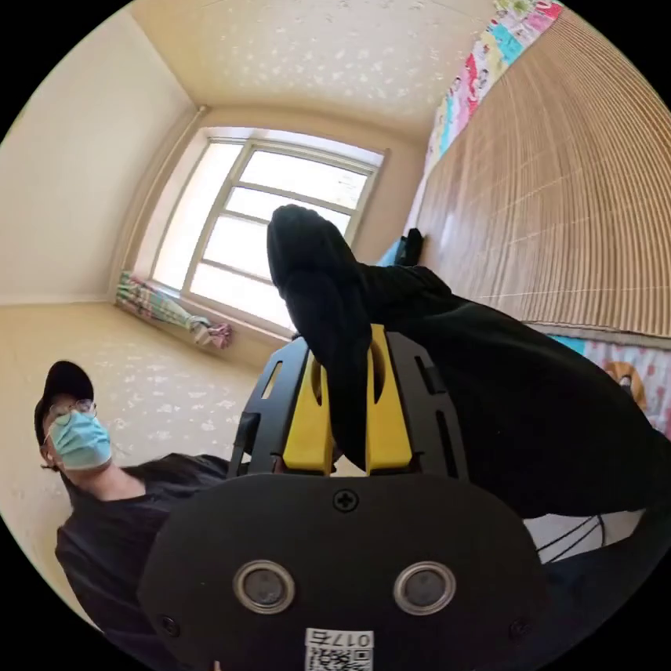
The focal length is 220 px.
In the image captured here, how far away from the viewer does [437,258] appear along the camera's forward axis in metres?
0.601

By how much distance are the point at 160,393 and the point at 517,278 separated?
138.9 cm

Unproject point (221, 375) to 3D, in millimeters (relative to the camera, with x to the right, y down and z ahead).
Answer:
(-799, 276, 1411)

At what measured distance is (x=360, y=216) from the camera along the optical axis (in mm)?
1518

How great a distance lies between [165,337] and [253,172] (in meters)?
1.724

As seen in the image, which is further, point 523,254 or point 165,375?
point 165,375

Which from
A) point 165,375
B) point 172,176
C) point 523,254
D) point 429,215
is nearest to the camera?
point 523,254

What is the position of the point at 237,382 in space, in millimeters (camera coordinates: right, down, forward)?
(-669, 323, 1404)

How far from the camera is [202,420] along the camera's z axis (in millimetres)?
900

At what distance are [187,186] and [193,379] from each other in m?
2.081

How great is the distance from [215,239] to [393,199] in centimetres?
162.4

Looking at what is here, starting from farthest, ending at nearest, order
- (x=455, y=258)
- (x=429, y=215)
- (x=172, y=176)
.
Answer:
(x=172, y=176) → (x=429, y=215) → (x=455, y=258)

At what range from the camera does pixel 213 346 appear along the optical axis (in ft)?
5.361

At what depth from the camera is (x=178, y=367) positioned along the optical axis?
4.032 feet

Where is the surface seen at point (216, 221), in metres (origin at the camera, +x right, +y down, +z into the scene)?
(-1.147, -1.083, 1.770)

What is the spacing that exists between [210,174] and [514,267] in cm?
266.5

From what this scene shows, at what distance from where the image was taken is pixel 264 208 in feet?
5.727

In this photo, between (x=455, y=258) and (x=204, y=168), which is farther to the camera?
(x=204, y=168)

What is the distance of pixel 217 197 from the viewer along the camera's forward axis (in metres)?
1.718

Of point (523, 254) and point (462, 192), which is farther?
point (462, 192)

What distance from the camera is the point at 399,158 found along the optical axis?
140.2cm

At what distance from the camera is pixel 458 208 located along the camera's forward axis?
20.30 inches

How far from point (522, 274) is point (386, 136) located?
1.954m
